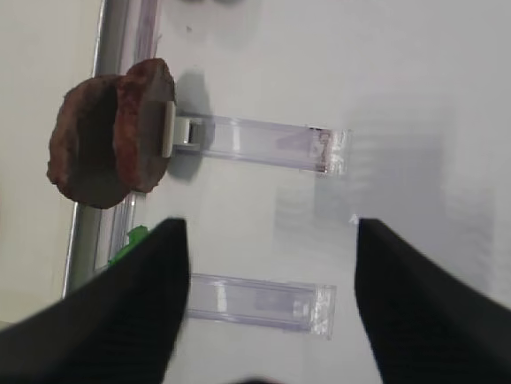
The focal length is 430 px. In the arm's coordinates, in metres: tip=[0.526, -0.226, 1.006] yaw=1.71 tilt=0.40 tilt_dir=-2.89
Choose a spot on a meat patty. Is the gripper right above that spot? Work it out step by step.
Meat patty: at (82, 171)
Going straight down, the gripper lands at: (283, 195)
Offset right in the image ≈ -0.123 m
Offset up in the image ≈ 0.018 m
Image right, in the arm's axes = (cos(yaw), sin(yaw)) = (cos(1.71), sin(1.71)) = (-0.139, 0.990)
Image up, in the arm's axes = (-sin(yaw), cos(yaw)) = (-0.990, -0.139)
Move = offset right · image right + offset up · image up = -0.123 · (-0.139, 0.990) + 0.018 · (-0.990, -0.139) = (-0.001, -0.124) m
Target = tip + move = (0.526, -0.226) + (-0.001, -0.124) = (0.525, -0.350) m
Distance to move = √((-0.001)² + (-0.124)²) = 0.124 m
Lined up (within 0.02 m)? 0.124 ≥ 0.02, so no
